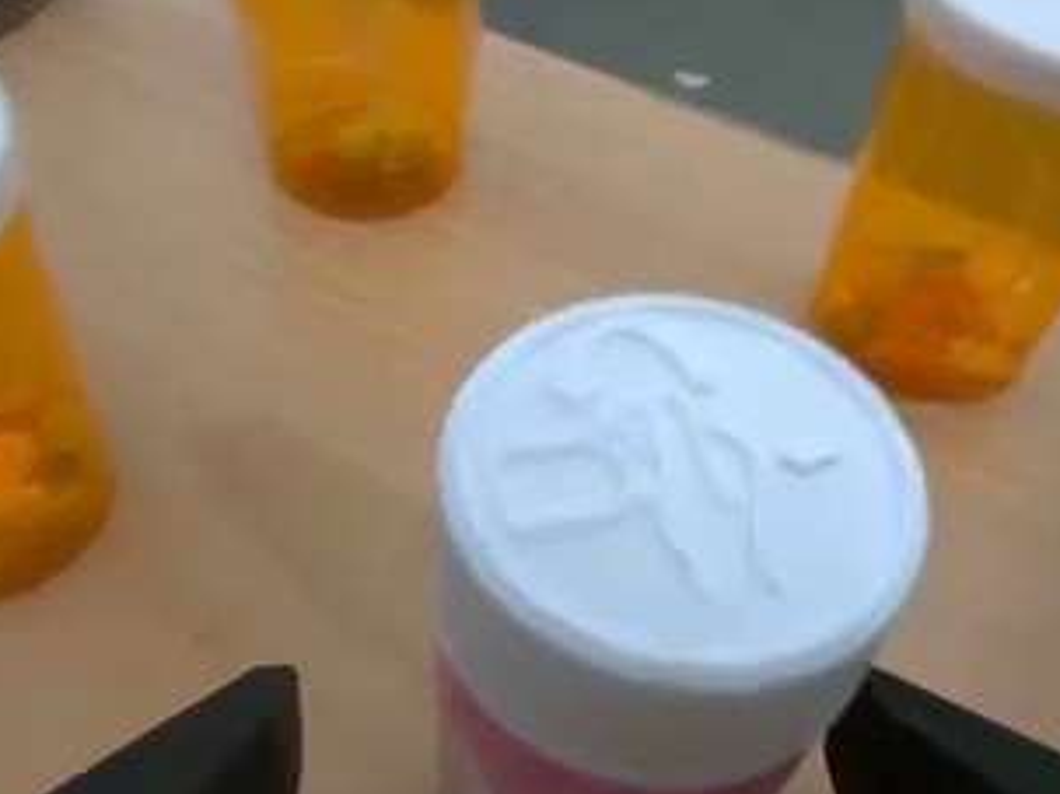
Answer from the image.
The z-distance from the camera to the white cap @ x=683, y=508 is 3 in.
